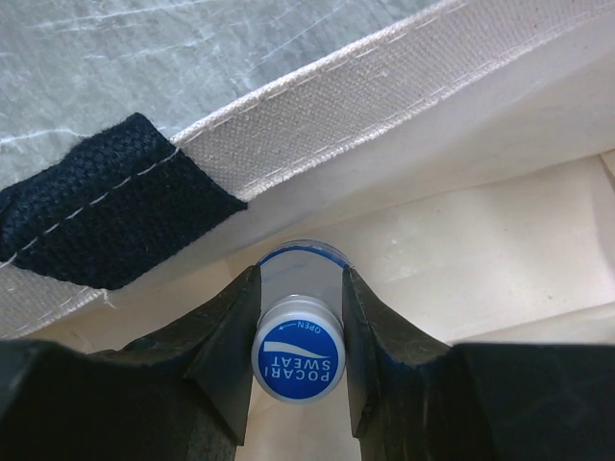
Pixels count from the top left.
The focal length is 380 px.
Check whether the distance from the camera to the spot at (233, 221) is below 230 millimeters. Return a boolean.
true
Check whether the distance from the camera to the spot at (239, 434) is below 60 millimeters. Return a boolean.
false
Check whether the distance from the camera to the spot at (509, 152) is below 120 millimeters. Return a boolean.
false
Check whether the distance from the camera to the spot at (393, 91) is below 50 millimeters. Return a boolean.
false
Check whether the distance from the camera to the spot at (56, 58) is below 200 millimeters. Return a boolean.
false
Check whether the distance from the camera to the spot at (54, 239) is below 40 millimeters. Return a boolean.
false
